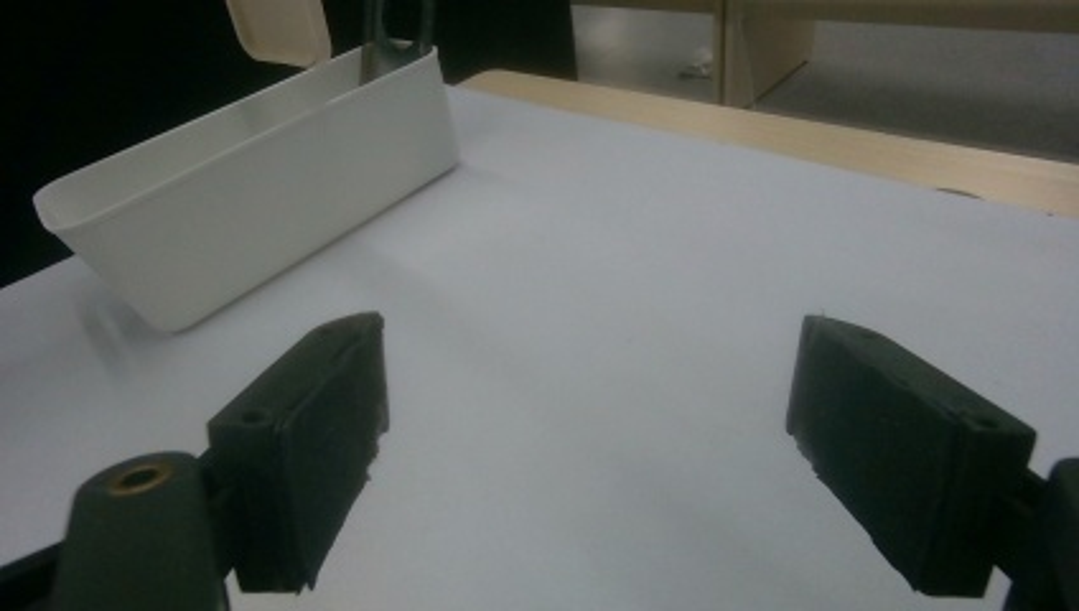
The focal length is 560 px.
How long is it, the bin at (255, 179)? Estimated 25.9 cm.
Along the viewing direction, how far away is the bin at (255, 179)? 35.7 cm from the camera.
